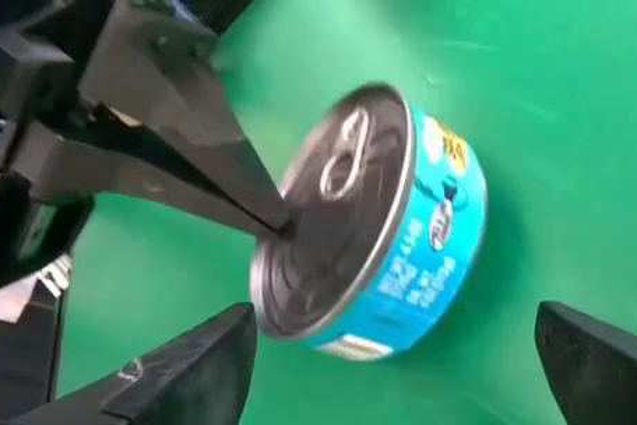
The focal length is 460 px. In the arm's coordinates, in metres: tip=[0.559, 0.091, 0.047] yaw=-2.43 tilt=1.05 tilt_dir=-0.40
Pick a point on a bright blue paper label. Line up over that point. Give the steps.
Bright blue paper label: at (422, 255)
Going straight down, the gripper lands at: (484, 365)
Offset right in the image ≈ -0.001 m
Offset up in the image ≈ 0.023 m
Image right, in the arm's axes = (cos(yaw), sin(yaw)) = (cos(-2.43), sin(-2.43)) = (-0.757, -0.653)
Image up, in the arm's axes = (-sin(yaw), cos(yaw)) = (0.653, -0.757)
Move = offset right × image right + offset up × image up = -0.001 × (-0.757, -0.653) + 0.023 × (0.653, -0.757) = (0.016, -0.017) m
Goal = tip + move = (0.559, 0.091) + (0.016, -0.017) = (0.575, 0.074) m
Length of the move = √(0.016² + (-0.017)²) = 0.023 m
Lined up before the move (within 0.02 m)? 0.023 ≥ 0.02, so no
